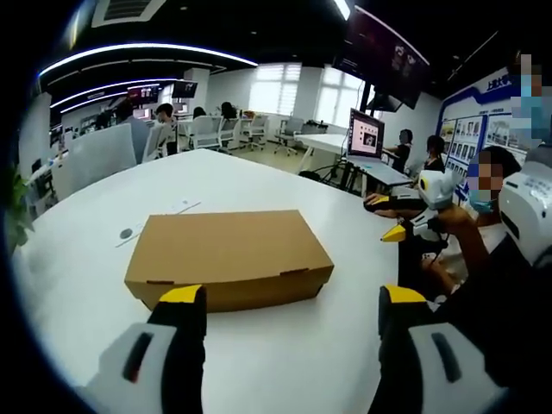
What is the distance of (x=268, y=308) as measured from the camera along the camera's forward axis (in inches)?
10.34

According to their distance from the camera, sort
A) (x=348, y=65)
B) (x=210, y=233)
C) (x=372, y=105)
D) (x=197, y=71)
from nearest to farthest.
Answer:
1. (x=210, y=233)
2. (x=348, y=65)
3. (x=372, y=105)
4. (x=197, y=71)

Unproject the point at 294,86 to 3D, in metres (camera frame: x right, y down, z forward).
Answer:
(0.170, -3.438, 4.279)

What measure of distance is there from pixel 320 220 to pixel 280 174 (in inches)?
13.95

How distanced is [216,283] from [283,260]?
0.306ft

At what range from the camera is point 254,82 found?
457.6cm

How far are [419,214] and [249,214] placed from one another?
0.342 metres

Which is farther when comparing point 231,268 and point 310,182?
point 310,182

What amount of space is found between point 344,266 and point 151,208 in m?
0.541

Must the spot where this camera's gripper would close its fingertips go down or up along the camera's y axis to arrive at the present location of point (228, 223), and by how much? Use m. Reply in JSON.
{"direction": "up", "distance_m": 0.027}

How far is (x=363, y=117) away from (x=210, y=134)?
255.8 centimetres

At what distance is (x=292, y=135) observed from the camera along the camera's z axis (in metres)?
4.380

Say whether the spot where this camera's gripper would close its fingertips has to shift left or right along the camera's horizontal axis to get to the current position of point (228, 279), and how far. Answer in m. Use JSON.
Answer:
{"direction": "left", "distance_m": 0.069}

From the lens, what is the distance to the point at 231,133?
3.254 metres

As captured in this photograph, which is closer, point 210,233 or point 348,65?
point 210,233

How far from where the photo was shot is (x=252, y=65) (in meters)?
4.336

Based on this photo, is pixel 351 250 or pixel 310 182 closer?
pixel 351 250

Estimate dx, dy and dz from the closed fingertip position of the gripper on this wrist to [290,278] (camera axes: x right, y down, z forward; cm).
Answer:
(0.5, 4.1, 10.6)

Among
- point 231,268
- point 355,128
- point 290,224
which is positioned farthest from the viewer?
point 355,128

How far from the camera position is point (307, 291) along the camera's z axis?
271 mm

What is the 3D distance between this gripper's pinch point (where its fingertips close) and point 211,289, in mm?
127

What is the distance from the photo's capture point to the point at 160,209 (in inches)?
16.92

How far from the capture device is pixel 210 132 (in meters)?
2.558

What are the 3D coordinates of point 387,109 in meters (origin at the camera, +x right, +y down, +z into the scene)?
(0.833, -0.833, 1.198)

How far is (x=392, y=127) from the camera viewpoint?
139.55 inches

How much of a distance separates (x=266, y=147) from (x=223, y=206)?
4351mm

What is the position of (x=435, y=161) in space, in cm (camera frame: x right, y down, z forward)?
(158.9, -51.2, 143.5)
